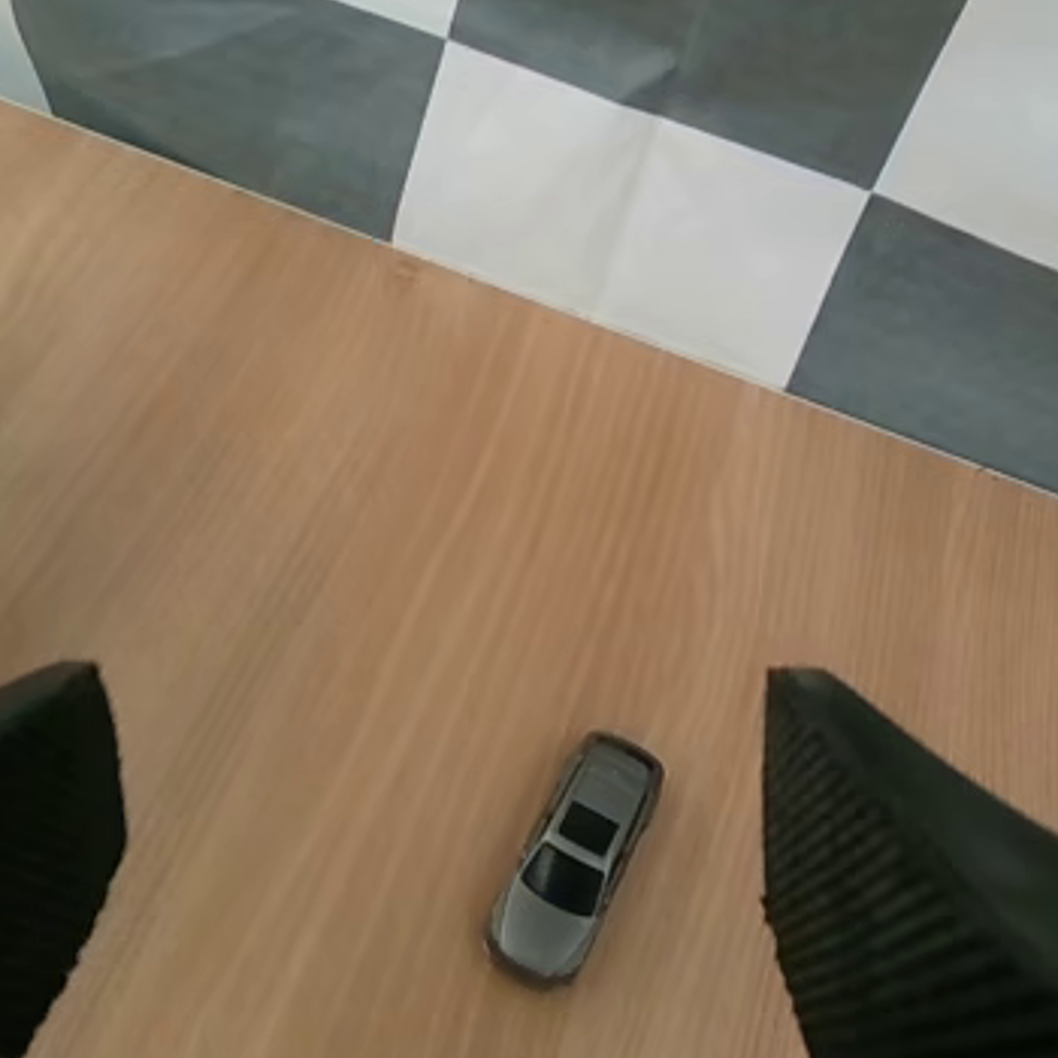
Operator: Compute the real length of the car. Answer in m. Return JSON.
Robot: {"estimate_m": 0.063}
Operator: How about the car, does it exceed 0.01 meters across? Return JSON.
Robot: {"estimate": true}
